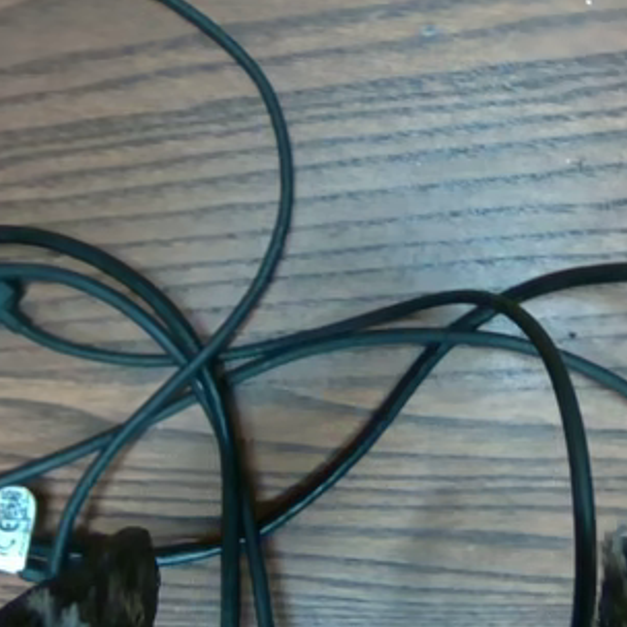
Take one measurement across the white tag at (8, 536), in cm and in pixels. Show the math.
True size ≈ 2.1 cm
Opposite edges: (0, 571), (21, 487)
Apparent size = √((21 - 0)² + (571 - 487)²) = 87 px
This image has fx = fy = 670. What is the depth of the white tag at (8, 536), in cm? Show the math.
Distance = focal length × true size / apparent size = 670 × 2.1 / 87 = 16.2 cm
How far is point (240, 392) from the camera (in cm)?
18.4
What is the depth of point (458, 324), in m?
0.182
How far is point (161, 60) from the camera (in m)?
0.186
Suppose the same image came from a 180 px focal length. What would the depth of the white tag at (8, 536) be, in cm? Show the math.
Distance = focal length × true size / apparent size = 180 × 2.1 / 87 = 4.3 cm
